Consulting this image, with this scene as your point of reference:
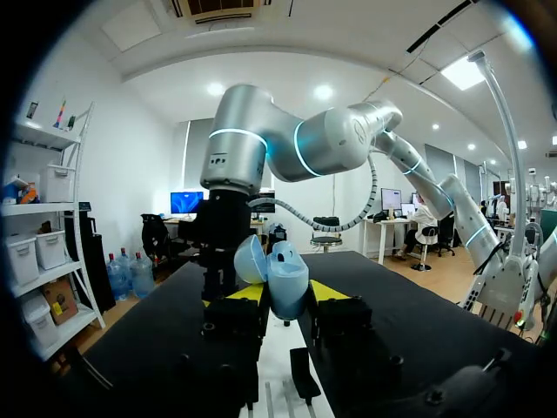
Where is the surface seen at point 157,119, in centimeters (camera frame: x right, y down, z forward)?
(-204.6, -146.8, 208.6)

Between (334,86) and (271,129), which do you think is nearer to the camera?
(271,129)

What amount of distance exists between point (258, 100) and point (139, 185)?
2.590 meters

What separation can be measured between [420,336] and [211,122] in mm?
3484

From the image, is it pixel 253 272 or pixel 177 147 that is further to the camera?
pixel 177 147

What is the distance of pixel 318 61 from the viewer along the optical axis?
55.39 inches

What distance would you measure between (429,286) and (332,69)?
269.0 centimetres

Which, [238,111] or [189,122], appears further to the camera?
[189,122]

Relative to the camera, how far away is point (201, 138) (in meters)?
2.739

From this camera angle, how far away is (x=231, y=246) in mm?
232

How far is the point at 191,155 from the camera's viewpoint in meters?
2.727

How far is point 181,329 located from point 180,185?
10.007 ft

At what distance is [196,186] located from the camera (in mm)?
2750

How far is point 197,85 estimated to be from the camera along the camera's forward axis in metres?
1.710

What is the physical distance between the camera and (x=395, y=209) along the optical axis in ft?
8.707

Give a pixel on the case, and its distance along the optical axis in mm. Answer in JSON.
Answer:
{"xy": [286, 277], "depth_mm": 101}

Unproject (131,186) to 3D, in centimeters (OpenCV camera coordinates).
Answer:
(-202.9, -33.6, 173.6)

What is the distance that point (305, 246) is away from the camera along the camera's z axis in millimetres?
2861
